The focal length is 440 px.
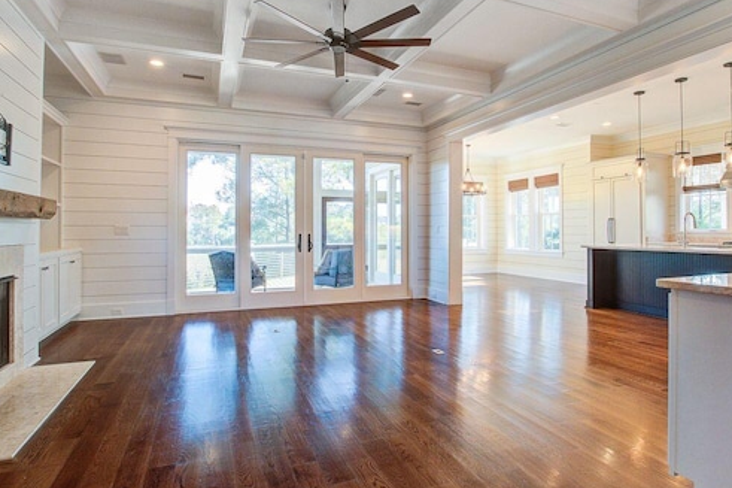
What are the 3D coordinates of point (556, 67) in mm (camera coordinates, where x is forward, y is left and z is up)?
(4448, -2005, 1848)

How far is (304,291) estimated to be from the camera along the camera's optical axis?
6712mm

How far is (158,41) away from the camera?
4.15 m

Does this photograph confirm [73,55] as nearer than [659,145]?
Yes

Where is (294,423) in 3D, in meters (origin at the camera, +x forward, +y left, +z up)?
(2.70, 0.42, -1.07)

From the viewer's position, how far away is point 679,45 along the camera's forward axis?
339 cm

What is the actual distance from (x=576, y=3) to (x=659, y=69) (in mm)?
1021

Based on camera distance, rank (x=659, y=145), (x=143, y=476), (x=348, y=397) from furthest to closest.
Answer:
(x=659, y=145) → (x=348, y=397) → (x=143, y=476)

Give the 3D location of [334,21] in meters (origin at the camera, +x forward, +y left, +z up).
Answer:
(3.25, 0.23, 1.68)

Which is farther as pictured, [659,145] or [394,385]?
[659,145]

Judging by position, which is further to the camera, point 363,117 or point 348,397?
point 363,117

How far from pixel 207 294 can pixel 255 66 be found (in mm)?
3198

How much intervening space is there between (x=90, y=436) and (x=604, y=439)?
2.86 m

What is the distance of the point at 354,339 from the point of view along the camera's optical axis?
4.65 meters

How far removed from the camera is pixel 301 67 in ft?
15.2

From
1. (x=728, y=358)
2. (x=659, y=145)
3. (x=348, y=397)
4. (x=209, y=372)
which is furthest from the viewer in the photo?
(x=659, y=145)

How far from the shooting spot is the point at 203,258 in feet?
20.4

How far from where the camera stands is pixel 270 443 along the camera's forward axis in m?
2.46

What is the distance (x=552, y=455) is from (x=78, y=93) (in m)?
6.33

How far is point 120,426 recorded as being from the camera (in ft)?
8.83

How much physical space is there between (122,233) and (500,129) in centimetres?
518

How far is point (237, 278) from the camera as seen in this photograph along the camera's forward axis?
636 cm

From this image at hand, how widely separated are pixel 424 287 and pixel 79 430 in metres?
5.47
